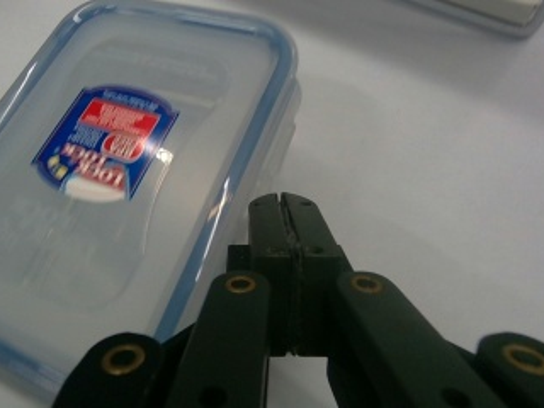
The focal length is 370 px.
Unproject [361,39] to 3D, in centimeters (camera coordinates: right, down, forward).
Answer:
(4.4, -8.1, 18.4)

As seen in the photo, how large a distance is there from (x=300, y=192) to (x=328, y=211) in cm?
1.4

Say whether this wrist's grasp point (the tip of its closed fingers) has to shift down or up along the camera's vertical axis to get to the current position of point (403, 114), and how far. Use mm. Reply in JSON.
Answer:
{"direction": "up", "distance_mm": 45}

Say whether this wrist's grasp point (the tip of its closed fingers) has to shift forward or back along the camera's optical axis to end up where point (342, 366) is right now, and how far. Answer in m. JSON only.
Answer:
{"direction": "back", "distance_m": 0.043}

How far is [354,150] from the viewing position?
0.524 feet

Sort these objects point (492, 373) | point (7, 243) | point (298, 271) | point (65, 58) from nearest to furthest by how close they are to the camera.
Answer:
1. point (492, 373)
2. point (298, 271)
3. point (7, 243)
4. point (65, 58)

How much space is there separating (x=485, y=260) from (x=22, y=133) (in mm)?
212

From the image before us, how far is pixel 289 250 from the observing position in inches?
3.25

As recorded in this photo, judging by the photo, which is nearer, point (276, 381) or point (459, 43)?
point (276, 381)

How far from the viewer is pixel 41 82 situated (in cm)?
19.1

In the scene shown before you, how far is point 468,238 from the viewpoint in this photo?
14.1 cm

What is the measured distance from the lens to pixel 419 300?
5.26 inches

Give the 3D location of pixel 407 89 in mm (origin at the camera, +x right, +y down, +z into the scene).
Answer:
(60, -52, 170)

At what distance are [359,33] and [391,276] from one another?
12.1 cm

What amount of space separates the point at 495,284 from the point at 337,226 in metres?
0.057

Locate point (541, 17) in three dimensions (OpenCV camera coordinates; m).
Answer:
(0.119, -0.083, 0.171)

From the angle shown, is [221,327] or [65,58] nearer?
[221,327]

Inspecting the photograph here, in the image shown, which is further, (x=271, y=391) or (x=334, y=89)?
(x=334, y=89)

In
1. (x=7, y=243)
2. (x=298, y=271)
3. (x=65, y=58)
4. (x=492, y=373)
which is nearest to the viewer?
(x=492, y=373)

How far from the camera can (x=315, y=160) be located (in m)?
0.159

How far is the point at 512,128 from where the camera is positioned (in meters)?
0.158

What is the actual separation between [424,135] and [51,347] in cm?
16.4

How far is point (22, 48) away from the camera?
0.202 m

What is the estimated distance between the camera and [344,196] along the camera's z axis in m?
0.152

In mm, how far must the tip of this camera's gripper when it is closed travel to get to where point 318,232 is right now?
26

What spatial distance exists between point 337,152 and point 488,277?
7.3 cm

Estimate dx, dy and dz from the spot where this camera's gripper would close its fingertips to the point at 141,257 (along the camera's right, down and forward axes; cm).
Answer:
(-5.1, 1.4, 2.6)
